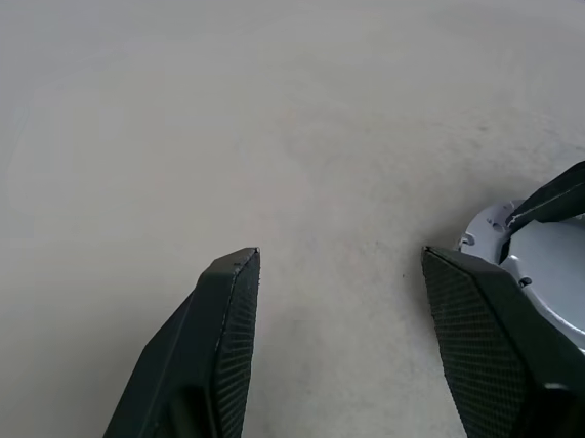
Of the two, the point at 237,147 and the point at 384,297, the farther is the point at 237,147.
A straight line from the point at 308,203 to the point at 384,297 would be 5.9 cm long.
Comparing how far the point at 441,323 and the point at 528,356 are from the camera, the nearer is the point at 528,356.
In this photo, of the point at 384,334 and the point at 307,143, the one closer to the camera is the point at 384,334.
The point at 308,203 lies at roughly 20.2 cm from the camera.
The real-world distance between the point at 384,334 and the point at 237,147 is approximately 12.4 cm.
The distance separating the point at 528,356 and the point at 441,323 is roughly 3.4 cm.
